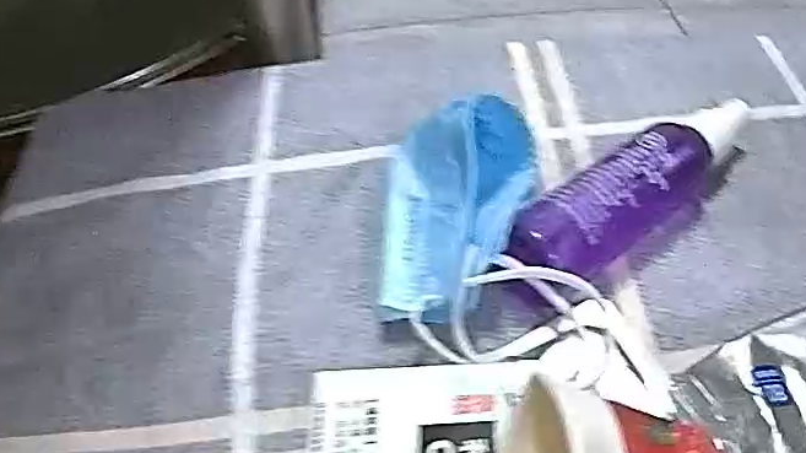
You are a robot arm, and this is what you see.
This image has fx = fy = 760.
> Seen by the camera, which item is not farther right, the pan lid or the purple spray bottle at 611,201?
the pan lid
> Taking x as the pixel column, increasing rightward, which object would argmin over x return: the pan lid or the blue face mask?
the pan lid
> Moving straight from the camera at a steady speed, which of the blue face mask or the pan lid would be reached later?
the pan lid
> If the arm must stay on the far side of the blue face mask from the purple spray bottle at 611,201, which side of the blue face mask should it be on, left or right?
left
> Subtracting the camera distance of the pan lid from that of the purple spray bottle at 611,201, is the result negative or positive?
negative
